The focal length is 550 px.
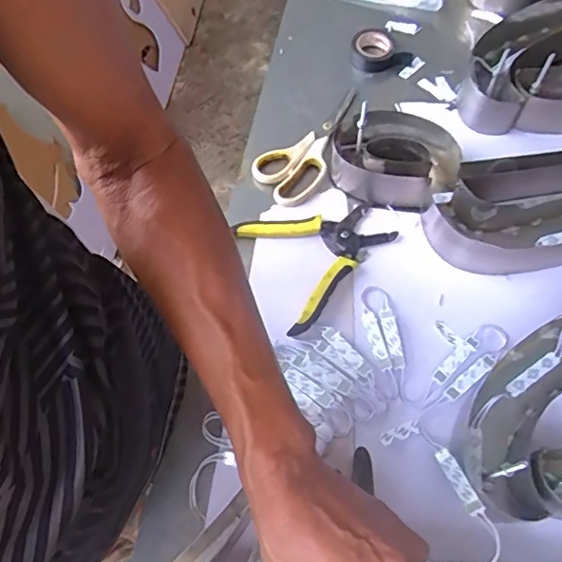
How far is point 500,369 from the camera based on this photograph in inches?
19.74

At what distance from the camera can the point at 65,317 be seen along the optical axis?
0.275 m

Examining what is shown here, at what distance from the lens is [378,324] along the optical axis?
52.1cm

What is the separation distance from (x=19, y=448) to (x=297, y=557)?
0.557ft

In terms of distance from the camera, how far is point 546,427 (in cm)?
47.5

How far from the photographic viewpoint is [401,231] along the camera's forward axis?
0.583m

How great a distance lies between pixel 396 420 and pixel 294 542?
0.190m

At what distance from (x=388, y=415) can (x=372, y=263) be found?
0.155 m

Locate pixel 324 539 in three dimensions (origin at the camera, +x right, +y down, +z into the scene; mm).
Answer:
(25, 150, 319)

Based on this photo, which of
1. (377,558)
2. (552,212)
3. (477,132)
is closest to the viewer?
(377,558)

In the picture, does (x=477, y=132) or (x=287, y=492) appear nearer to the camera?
(x=287, y=492)

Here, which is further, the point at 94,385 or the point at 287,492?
the point at 287,492

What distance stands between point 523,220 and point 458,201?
0.073m

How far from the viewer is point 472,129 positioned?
0.659m

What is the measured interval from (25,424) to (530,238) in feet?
1.649

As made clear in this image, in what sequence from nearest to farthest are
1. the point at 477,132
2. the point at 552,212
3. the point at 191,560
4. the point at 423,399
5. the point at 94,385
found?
the point at 94,385 < the point at 191,560 < the point at 423,399 < the point at 552,212 < the point at 477,132

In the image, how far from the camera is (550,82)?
0.658 meters

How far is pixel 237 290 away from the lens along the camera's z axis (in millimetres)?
356

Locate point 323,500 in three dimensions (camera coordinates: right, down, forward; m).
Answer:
(0.025, 0.132, 0.330)

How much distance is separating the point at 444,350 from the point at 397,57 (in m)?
0.394

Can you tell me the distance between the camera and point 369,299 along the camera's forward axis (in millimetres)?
540

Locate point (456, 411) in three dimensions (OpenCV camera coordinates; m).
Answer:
(0.154, 0.115, 0.484)

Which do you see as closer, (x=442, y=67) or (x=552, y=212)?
(x=552, y=212)
